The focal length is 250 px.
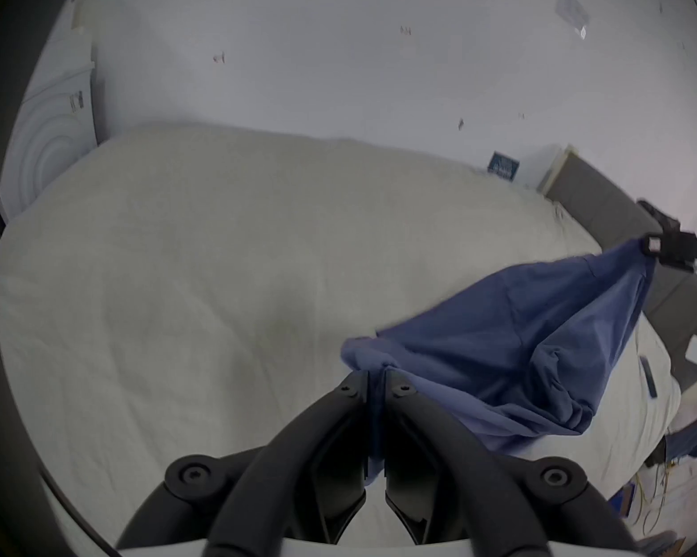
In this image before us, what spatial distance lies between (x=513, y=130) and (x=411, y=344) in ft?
3.654

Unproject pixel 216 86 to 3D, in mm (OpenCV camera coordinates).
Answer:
(-516, -692, 675)

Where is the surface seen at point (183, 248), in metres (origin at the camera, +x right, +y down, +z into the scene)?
(-0.266, -0.043, 0.351)

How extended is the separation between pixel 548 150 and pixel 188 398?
1534 millimetres

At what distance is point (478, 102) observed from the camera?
2.461ft

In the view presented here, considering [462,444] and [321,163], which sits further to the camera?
[321,163]

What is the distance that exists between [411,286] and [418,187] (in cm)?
38.1

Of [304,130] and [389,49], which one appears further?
[304,130]

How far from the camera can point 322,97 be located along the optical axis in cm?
75.2

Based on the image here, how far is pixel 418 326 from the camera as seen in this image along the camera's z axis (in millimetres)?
318

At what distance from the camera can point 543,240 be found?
2.029 feet

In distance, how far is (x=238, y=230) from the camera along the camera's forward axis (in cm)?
40.1

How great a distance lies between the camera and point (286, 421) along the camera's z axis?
0.239m

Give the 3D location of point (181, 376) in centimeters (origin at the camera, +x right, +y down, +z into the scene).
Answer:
(-19.3, 11.3, 23.8)

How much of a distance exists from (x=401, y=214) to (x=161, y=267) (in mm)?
475

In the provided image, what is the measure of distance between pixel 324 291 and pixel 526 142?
46.73 inches

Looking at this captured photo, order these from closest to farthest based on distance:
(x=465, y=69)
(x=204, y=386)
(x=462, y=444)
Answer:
(x=462, y=444) < (x=204, y=386) < (x=465, y=69)

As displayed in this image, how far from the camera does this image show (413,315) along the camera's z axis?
1.186ft

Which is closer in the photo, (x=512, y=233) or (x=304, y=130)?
(x=512, y=233)

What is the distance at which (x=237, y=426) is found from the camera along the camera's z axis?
22.3cm

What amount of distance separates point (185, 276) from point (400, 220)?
419 mm

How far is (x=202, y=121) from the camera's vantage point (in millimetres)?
765

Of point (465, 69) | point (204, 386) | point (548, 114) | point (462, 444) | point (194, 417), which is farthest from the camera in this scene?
point (548, 114)
